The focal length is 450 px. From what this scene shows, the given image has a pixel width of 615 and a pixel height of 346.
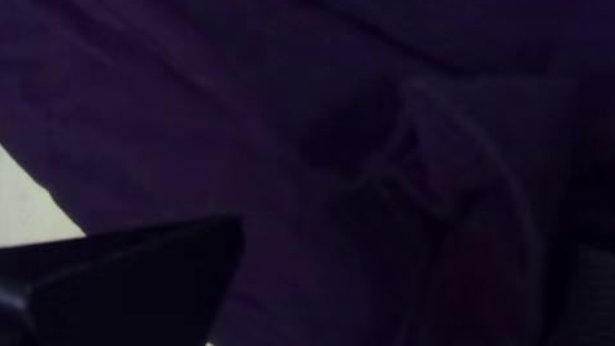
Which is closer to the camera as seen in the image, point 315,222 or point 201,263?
point 201,263

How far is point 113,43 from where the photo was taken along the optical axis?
0.15m

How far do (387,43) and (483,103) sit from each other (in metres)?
0.03

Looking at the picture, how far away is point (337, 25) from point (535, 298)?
0.09m

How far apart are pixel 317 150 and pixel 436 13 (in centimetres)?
5.1

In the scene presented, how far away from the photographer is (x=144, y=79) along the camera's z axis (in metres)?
0.15

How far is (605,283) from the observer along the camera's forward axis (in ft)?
0.20

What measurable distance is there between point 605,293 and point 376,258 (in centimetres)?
7.2

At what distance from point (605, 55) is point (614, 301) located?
0.228 ft

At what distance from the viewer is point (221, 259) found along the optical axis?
0.321 ft

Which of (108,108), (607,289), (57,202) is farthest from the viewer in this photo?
(57,202)

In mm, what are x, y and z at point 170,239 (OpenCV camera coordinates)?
(-26, 13, 81)

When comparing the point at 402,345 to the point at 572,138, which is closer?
the point at 572,138

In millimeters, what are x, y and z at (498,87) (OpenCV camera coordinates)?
(49, -21, 106)

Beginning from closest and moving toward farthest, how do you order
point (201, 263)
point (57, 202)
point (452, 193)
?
point (201, 263), point (452, 193), point (57, 202)

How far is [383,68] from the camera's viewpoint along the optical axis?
11.7cm

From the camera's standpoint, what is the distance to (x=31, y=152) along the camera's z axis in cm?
19.3

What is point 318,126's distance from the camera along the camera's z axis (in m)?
0.12

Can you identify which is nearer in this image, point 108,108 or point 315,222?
point 315,222

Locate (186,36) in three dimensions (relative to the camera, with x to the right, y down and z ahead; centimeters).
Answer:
(-3.9, -4.2, 13.3)

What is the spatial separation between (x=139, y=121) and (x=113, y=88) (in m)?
0.02

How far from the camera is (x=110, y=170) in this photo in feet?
0.55

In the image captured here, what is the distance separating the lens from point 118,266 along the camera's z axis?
67 millimetres
